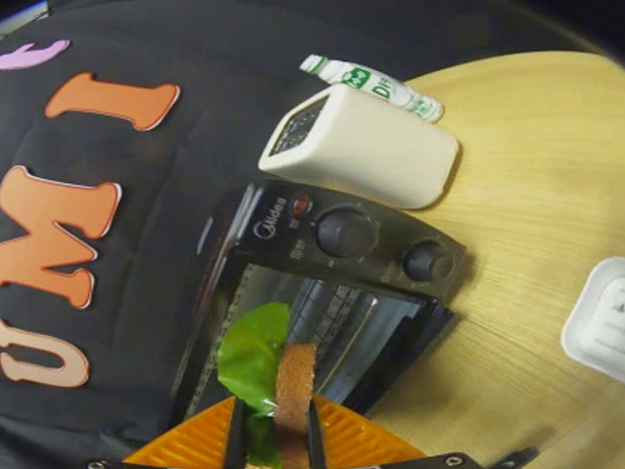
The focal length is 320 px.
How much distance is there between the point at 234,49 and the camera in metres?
0.590

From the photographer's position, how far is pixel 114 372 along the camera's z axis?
0.647m

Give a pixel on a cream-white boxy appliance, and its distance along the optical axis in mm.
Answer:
(360,150), 287 mm

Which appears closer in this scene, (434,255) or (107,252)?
(434,255)

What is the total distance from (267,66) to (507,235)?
0.635 meters

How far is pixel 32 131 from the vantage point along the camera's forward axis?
0.456 metres

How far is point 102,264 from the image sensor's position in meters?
0.590

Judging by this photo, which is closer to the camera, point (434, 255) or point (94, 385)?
point (434, 255)

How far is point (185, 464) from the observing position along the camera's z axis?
67mm

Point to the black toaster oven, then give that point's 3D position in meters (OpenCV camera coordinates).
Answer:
[325, 255], at (0.009, 0.015, 0.207)

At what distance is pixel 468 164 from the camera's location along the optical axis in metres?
0.286

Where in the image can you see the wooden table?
[553,187]

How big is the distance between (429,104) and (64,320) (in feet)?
2.816

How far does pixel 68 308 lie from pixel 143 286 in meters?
0.204

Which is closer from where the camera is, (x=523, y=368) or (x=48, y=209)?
(x=523, y=368)

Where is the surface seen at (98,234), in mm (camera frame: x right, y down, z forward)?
(-442, -20, 573)

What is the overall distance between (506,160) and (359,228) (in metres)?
0.165

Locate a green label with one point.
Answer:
[375,87]

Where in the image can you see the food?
(281, 380)

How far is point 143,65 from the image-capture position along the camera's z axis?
52.8cm

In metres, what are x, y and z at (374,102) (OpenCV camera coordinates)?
(0.060, -0.144, 0.278)

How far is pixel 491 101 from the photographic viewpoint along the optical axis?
27.1cm
